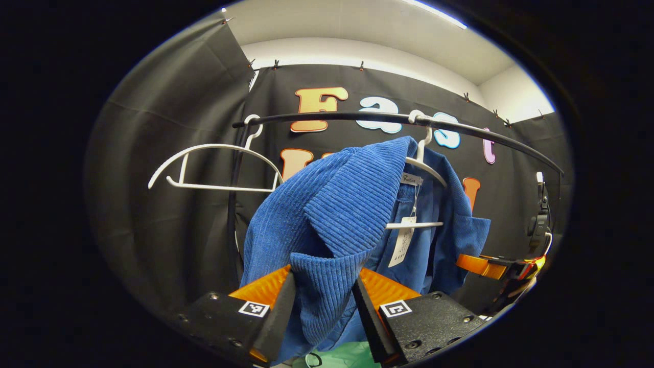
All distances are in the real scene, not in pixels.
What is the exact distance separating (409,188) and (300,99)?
0.750 meters

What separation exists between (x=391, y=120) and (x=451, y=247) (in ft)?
0.940

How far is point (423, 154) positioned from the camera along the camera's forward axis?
0.204 m

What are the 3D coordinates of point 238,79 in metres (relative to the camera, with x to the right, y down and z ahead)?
(-0.499, -0.667, 0.627)

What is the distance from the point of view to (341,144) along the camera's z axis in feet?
2.243

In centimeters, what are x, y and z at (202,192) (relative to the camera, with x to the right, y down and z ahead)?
(-56.7, 3.8, 58.0)

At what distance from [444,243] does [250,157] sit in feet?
2.789

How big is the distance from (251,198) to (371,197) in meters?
0.775

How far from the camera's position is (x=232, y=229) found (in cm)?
31.7

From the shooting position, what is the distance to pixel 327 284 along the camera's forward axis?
0.095 m

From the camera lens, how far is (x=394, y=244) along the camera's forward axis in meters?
0.216

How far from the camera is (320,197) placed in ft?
0.413

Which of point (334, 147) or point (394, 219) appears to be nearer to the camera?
point (394, 219)

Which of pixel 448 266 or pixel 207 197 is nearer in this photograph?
pixel 448 266

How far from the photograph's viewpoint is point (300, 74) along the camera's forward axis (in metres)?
0.713

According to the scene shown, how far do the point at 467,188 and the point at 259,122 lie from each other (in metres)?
0.958

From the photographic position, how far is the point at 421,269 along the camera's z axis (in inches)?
8.62

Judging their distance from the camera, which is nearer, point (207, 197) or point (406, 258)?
point (406, 258)

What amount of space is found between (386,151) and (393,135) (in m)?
0.615

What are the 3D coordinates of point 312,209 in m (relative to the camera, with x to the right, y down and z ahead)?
(-0.011, 0.021, 0.122)

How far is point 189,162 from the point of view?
1.552ft
